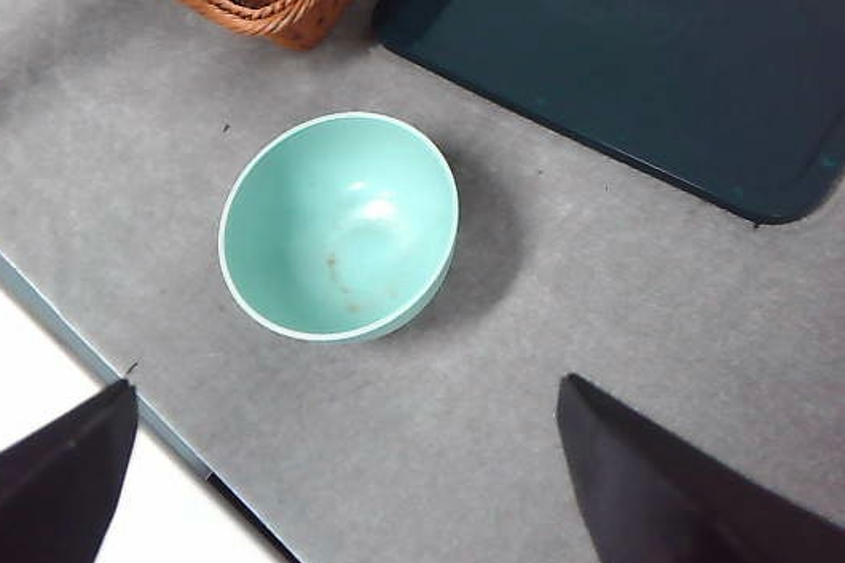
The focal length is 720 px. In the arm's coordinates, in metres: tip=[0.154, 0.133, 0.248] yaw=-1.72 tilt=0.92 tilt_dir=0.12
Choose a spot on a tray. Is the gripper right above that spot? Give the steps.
Tray: pixel (630, 24)
Going straight down, the gripper lands at: (516, 537)
Gap right in the image: about 0.091 m
Gap up in the image: about 0.256 m
Image right, in the arm's axes = (cos(yaw), sin(yaw)) = (cos(-1.72), sin(-1.72)) = (-0.149, -0.989)
Image up, in the arm's axes = (-sin(yaw), cos(yaw)) = (0.989, -0.149)
Move = gap right * image right + gap up * image up = 0.091 * (-0.149, -0.989) + 0.256 * (0.989, -0.149) = (0.240, -0.128) m
Target = tip + move = (0.154, 0.133) + (0.240, -0.128) = (0.394, 0.005) m
Length of the move = sqrt(0.240^2 + (-0.128)^2) = 0.272 m
Lined up (within 0.02 m)? 0.272 >= 0.02, so no
